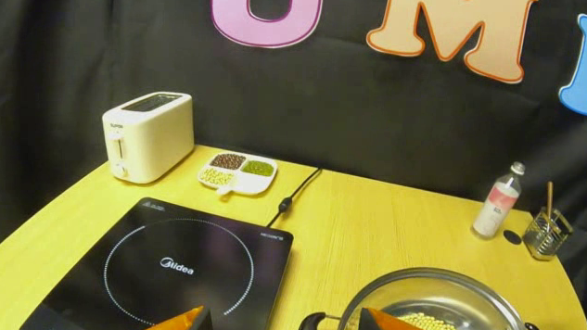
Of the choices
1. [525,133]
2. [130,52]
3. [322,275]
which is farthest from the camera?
[130,52]

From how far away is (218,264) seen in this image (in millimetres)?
333

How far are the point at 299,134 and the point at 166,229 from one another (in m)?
0.368

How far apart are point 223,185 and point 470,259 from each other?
492mm

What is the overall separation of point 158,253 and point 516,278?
614 millimetres

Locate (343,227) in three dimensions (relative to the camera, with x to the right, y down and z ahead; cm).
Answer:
(8.8, 12.2, 49.8)

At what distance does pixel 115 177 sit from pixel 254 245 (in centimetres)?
36.6

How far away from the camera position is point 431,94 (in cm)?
52.5

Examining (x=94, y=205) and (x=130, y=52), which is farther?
(x=130, y=52)

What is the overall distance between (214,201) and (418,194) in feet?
1.451

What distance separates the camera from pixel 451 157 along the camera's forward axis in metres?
0.573

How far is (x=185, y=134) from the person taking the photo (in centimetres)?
61.0

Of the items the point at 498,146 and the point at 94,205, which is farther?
the point at 498,146

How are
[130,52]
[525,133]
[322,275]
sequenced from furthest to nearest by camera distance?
[130,52] > [525,133] > [322,275]

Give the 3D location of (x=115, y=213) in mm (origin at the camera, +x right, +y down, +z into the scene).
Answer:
(-305, 88, 434)

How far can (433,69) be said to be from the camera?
0.501 m

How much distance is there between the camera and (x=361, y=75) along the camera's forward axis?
54.3cm

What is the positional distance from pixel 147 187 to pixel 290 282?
34.5cm

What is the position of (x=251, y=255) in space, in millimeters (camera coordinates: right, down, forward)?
(-53, 130, 356)

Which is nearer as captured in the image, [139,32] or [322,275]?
[322,275]

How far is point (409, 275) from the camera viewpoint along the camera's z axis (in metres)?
0.315

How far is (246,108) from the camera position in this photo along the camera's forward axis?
635 mm

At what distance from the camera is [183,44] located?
59.2 centimetres
